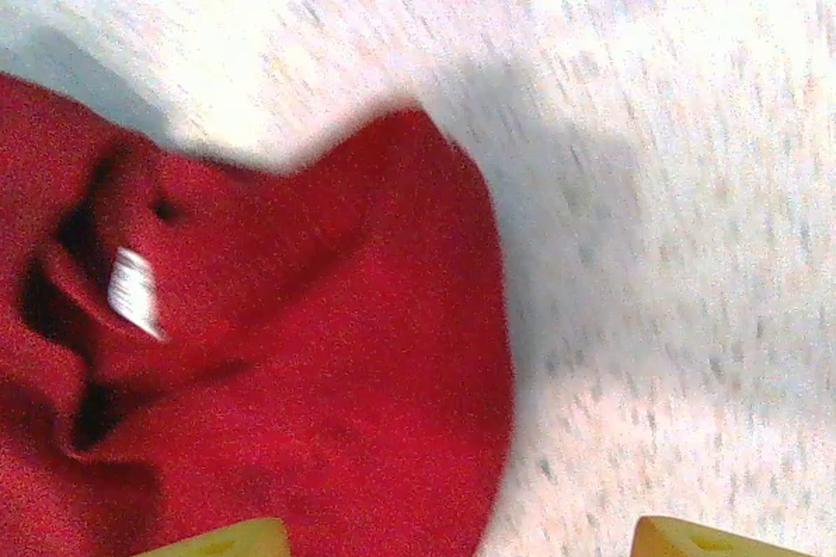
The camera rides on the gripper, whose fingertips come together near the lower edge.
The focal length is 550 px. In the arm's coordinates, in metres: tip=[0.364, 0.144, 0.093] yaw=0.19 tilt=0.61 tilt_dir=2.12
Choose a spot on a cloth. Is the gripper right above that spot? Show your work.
Cloth: at (323, 386)
Spot straight below the gripper: (519, 478)
Gap right in the picture ≈ -0.055 m
Gap up in the picture ≈ 0.029 m
Picture right, in the arm's axes = (cos(yaw), sin(yaw)) = (cos(0.19), sin(0.19)) = (0.982, 0.189)
Picture up, in the arm's axes = (-sin(yaw), cos(yaw)) = (-0.189, 0.982)
Move = gap right × picture right + gap up × picture up = -0.055 × (0.982, 0.189) + 0.029 × (-0.189, 0.982) = (-0.059, 0.018) m
Target = tip + move = (0.364, 0.144) + (-0.059, 0.018) = (0.305, 0.162) m
Length of the move = √((-0.059)² + 0.018²) = 0.062 m
Lined up (within 0.02 m)? 0.062 ≥ 0.02, so no
